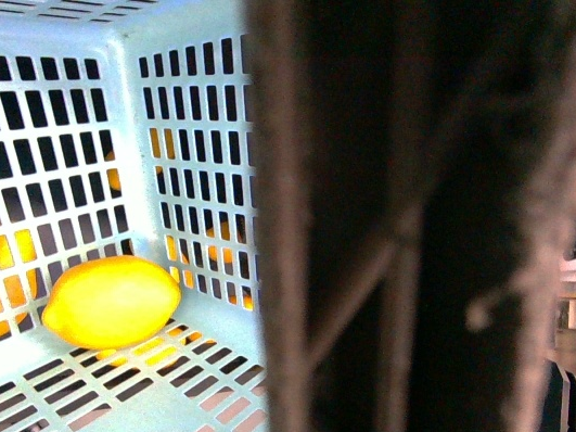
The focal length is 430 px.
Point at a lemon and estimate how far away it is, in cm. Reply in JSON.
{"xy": [111, 303], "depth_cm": 29.9}
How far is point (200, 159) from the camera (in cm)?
30.4
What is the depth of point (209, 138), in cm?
28.7
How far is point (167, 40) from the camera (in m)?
0.28
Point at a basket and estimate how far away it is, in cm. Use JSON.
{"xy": [92, 98], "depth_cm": 29.9}
